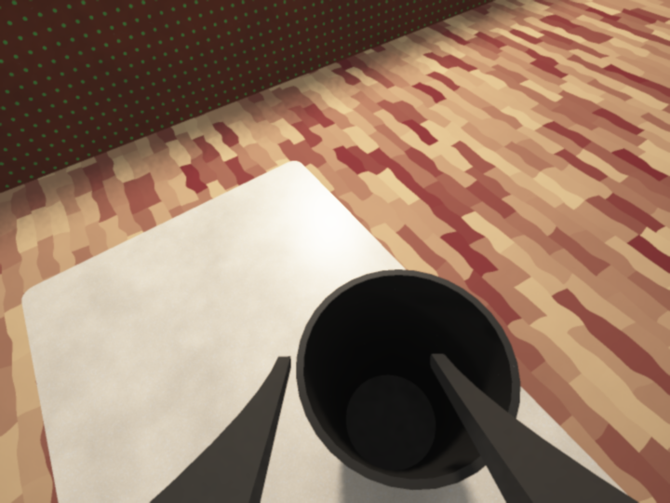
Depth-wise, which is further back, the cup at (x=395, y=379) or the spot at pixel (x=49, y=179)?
the spot at pixel (x=49, y=179)

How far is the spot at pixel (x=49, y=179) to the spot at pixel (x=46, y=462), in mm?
284 mm

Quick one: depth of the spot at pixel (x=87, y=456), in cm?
23 cm

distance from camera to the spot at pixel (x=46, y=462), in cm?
23 cm

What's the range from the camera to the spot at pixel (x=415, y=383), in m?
0.24 m

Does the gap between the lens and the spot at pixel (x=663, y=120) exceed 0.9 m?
no

